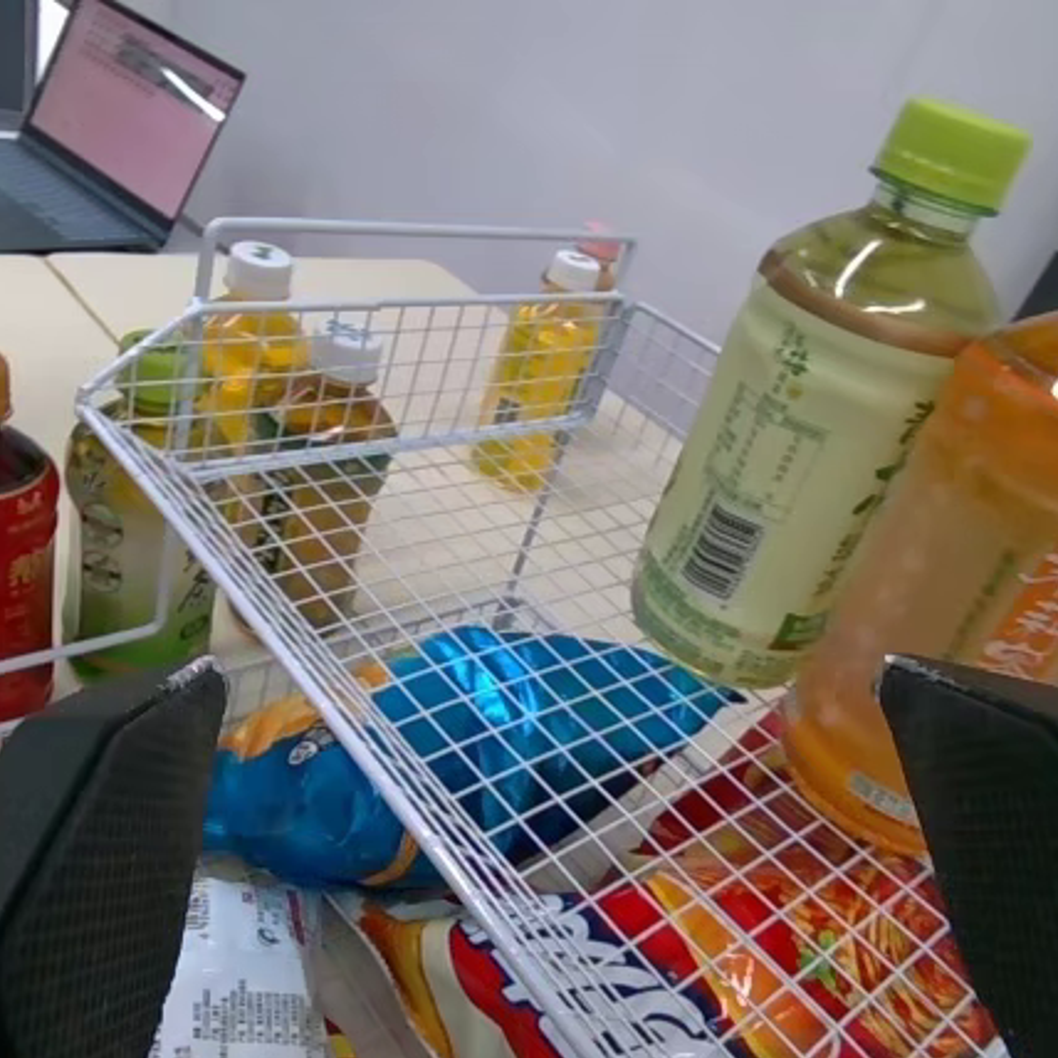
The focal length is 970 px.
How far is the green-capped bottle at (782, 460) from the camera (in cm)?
25.3
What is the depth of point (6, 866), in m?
0.062
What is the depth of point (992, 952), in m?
0.084
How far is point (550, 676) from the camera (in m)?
0.332
